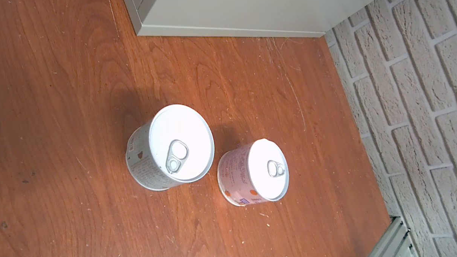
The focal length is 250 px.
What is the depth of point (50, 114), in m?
0.245
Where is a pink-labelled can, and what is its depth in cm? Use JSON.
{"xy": [254, 166], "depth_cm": 30.8}
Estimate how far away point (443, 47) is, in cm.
56.4
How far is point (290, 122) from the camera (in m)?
0.492
